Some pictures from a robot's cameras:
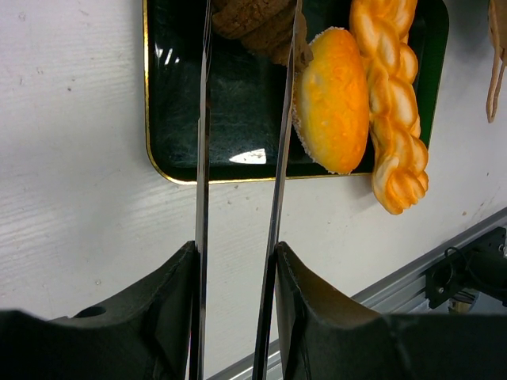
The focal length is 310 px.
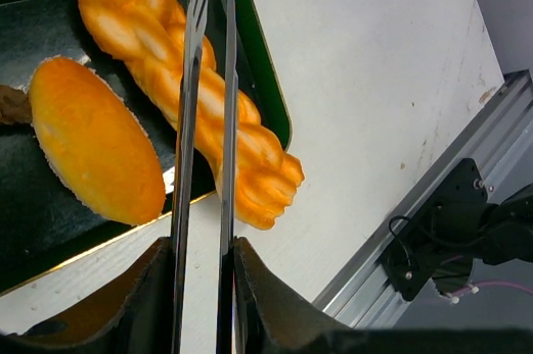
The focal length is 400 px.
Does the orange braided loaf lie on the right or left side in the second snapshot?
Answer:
Left.
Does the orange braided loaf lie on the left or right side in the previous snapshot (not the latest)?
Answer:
Right.
